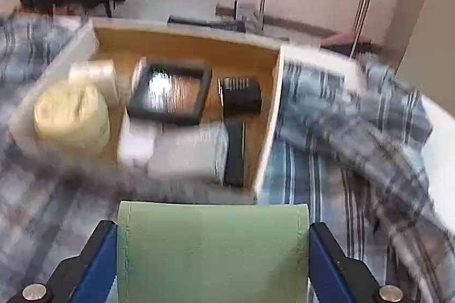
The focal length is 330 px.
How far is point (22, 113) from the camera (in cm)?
29.4
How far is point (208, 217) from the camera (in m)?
0.116
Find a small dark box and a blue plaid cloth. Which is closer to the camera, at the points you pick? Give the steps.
Small dark box: pixel (240, 96), depth ≈ 31.9 cm
Blue plaid cloth: pixel (362, 158), depth ≈ 26.2 cm
Depths: 26.2 < 31.9
Closer to the camera: blue plaid cloth
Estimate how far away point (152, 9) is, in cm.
190.0
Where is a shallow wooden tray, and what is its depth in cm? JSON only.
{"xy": [273, 115], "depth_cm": 28.4}
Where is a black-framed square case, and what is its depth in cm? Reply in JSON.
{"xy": [169, 94], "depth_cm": 32.1}
